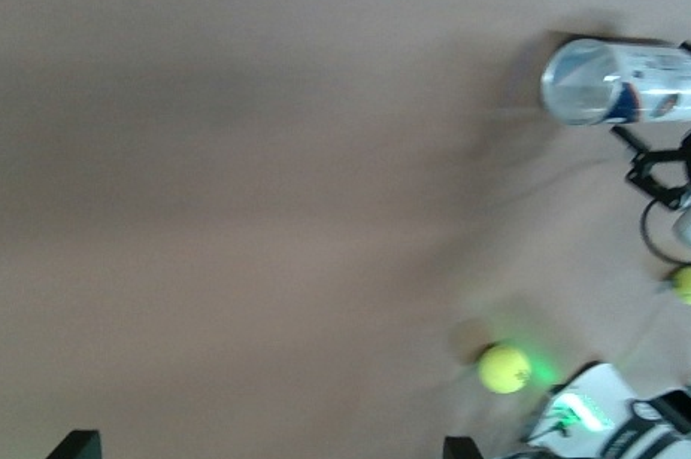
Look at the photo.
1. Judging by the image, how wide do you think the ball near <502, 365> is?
2.9 inches.
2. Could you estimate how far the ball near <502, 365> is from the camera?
31.9 inches.
